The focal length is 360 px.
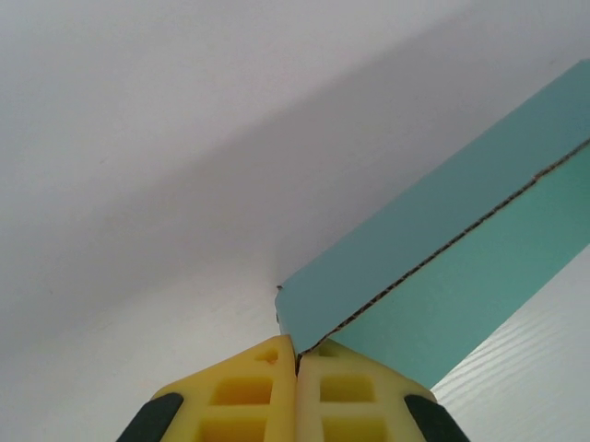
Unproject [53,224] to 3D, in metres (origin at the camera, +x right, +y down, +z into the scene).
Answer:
(-0.140, 0.002, 0.210)

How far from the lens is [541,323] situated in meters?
0.222

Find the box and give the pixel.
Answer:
(442, 267)

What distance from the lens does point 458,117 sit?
236mm

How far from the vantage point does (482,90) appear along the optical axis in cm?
24.0

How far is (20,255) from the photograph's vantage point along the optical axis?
0.206 metres

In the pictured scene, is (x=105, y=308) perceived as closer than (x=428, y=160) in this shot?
Yes

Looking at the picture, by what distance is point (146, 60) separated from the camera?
8.90 inches

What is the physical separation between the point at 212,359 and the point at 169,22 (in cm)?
21.1

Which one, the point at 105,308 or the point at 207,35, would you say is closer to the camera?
the point at 105,308

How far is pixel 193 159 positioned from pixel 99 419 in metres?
0.156

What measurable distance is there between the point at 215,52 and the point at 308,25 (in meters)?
0.064

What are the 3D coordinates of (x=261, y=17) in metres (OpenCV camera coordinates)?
(-0.020, -0.134, 0.235)

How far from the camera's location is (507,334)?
0.720 ft

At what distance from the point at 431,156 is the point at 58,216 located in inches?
9.09

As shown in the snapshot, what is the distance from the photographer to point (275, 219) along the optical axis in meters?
0.219

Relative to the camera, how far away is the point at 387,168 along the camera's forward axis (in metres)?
0.228
